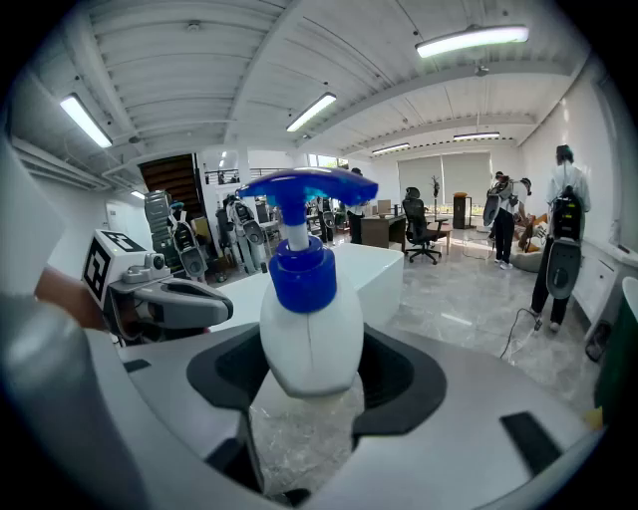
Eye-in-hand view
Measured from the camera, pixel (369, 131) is 3284 mm away.
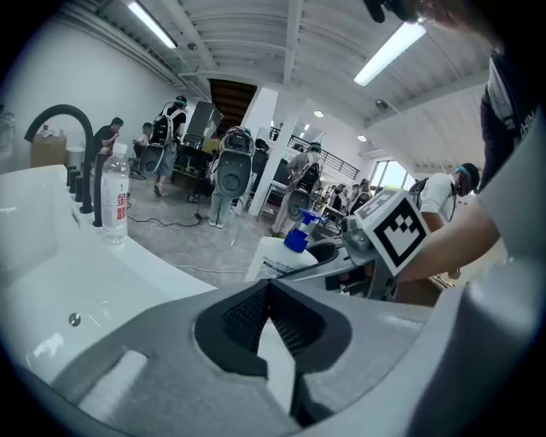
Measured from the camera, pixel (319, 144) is 1791 mm away.
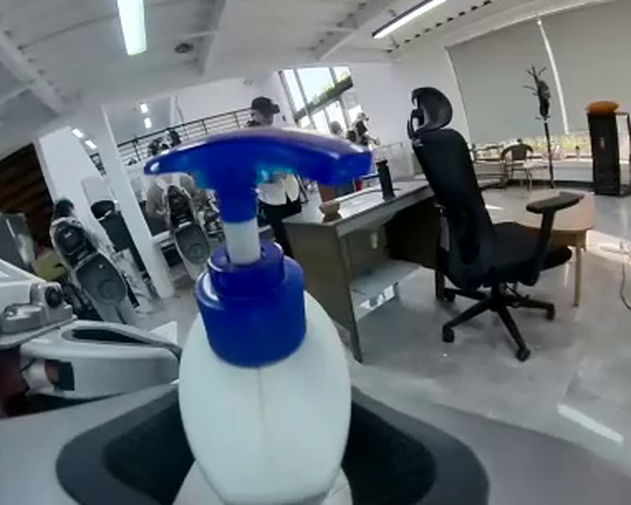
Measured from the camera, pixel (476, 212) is 906 mm away.
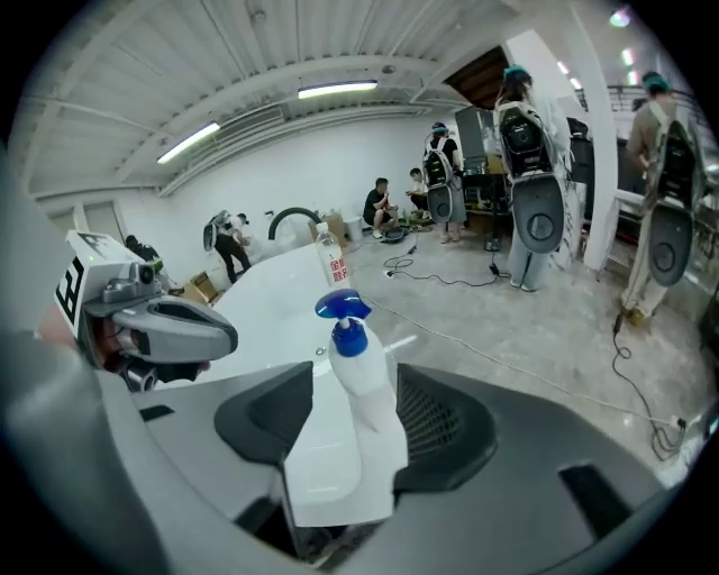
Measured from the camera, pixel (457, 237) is 2184 mm away.
